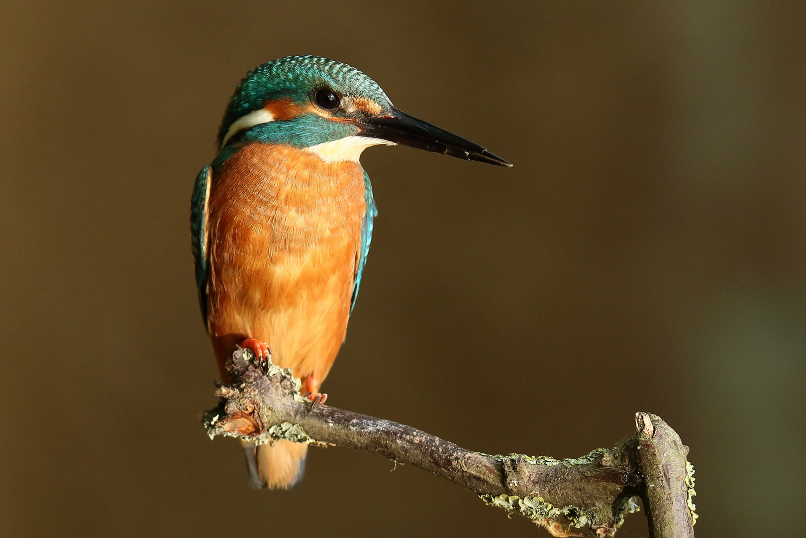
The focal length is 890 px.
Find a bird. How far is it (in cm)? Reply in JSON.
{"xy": [293, 223], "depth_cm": 23.0}
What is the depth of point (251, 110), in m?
0.236
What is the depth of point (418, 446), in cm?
18.6
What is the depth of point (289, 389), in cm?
21.3
